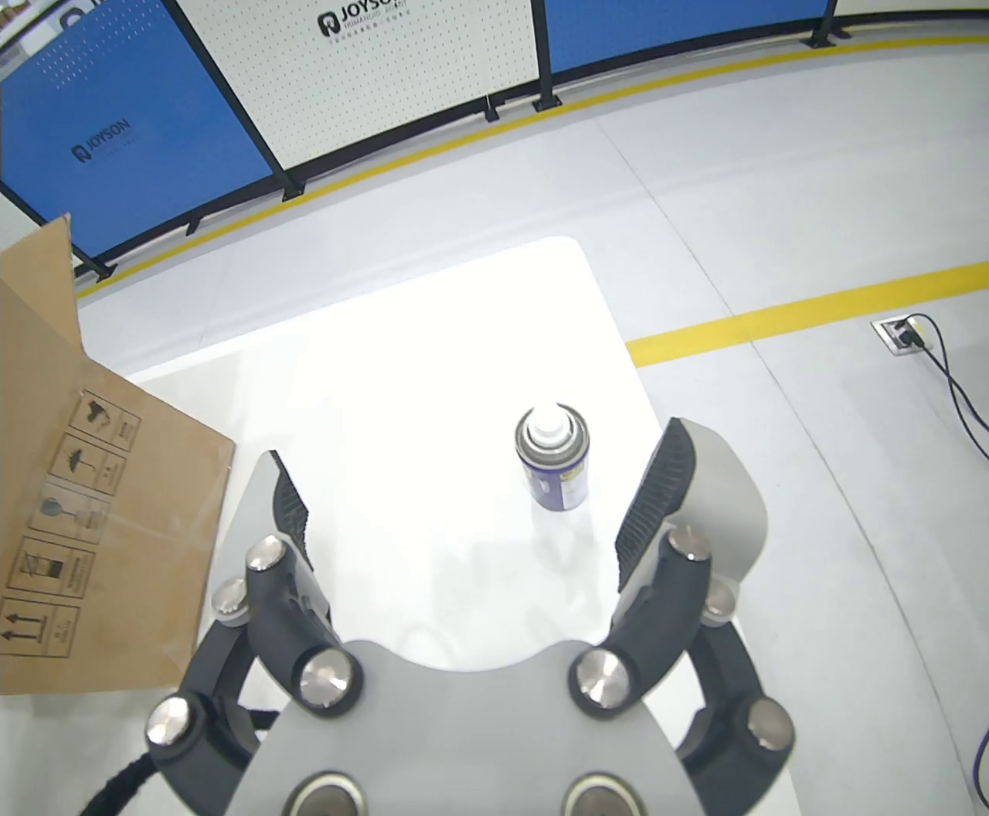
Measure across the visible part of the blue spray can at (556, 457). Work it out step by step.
Real size ≈ 4.1 cm
Edges: (518, 457), (587, 457)
Apparent size = 587 − 518 = 69 px
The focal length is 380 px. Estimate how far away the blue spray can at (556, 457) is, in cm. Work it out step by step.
Depth = focal length × real size / apparent size = 380 × 4.1 / 69 = 22.6 cm
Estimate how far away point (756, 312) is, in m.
1.020
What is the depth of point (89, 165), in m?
1.770
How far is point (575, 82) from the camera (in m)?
1.808
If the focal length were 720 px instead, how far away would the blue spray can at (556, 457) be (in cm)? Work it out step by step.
Depth = focal length × real size / apparent size = 720 × 4.1 / 69 = 42.8 cm
